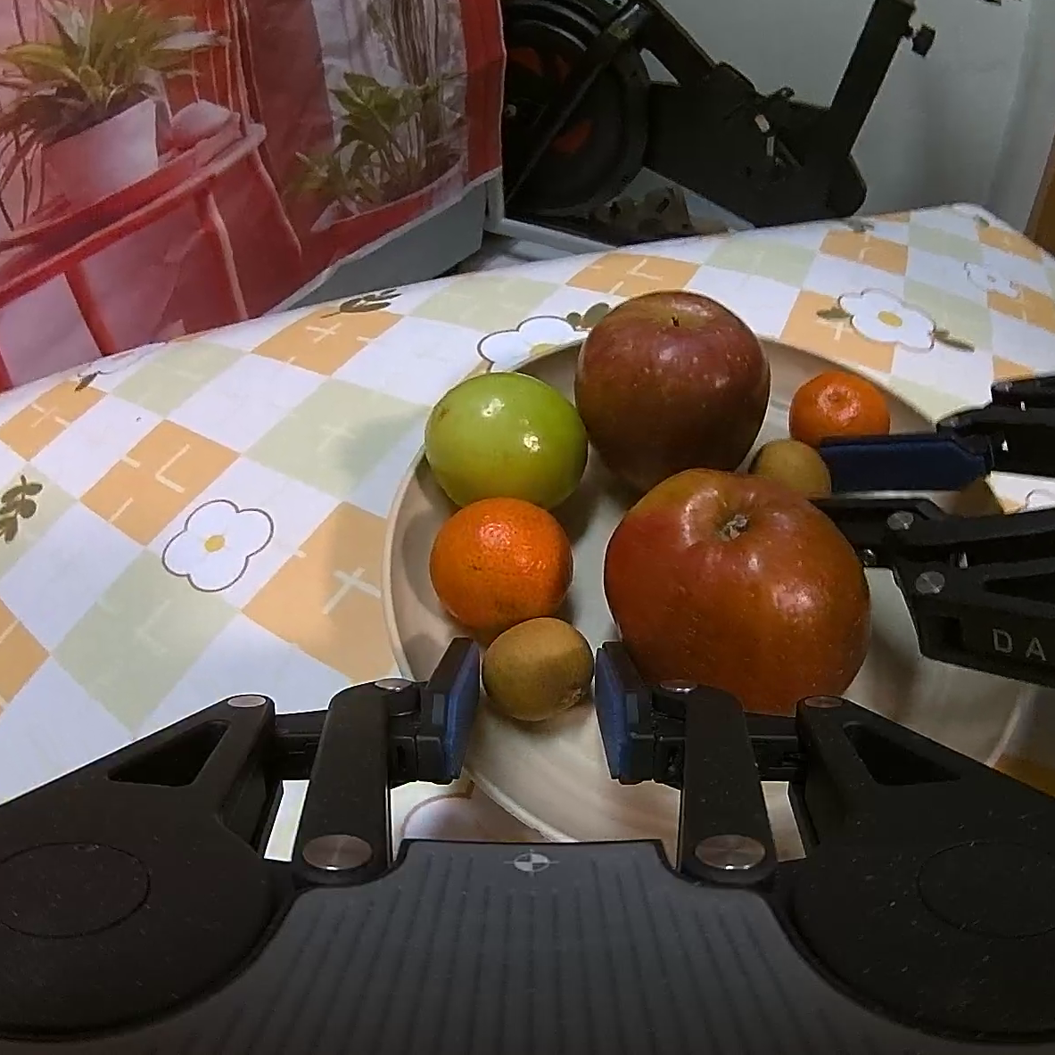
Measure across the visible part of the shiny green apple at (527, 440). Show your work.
True size: about 4.8 cm
Opposite edges: (423, 437), (587, 442)
Size in the image = sqrt((587 - 423)^2 + (442 - 437)^2) = 164 px
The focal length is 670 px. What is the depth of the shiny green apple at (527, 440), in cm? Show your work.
Distance from the camera = focal length * true size / size in the image = 670 * 4.8 / 164 = 19.6 cm
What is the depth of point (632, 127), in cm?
105.4
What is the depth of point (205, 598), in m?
0.203
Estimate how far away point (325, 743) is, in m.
0.087
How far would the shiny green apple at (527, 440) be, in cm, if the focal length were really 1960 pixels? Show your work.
Distance from the camera = focal length * true size / size in the image = 1960 * 4.8 / 164 = 57.4 cm
